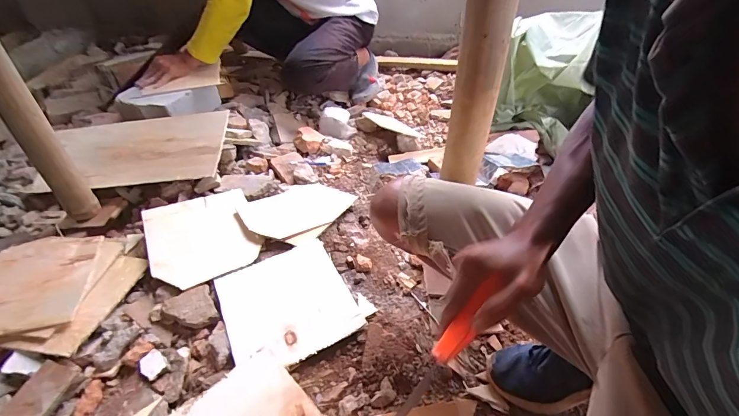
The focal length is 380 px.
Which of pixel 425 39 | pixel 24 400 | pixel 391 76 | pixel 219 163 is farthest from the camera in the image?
pixel 425 39

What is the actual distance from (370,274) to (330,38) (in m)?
0.80

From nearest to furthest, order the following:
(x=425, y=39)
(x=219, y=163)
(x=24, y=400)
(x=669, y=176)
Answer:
(x=669, y=176), (x=24, y=400), (x=219, y=163), (x=425, y=39)

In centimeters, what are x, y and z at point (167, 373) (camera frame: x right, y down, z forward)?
(-32.1, 26.3, 59.9)

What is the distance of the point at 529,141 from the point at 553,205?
35.95 inches

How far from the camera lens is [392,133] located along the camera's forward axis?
129.7cm

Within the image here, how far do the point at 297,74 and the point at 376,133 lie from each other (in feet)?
1.04

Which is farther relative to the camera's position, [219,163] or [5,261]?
[219,163]

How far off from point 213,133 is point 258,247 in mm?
364

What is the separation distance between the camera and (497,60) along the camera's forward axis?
541mm

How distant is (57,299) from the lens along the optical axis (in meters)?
0.66

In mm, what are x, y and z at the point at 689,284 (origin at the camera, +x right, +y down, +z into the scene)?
(195, 47, 229)

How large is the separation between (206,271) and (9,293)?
320mm

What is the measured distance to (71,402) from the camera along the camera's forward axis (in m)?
0.57

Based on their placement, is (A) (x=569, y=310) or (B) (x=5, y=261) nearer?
(A) (x=569, y=310)

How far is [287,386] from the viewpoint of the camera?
0.47 meters

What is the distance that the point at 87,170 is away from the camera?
922 millimetres

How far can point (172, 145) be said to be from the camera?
948 mm

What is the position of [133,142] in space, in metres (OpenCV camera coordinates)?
(-0.608, -0.169, 0.969)

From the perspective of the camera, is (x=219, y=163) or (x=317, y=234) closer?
(x=317, y=234)

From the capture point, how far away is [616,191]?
0.29 metres

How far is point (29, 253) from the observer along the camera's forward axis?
0.72 m

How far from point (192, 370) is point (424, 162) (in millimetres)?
833
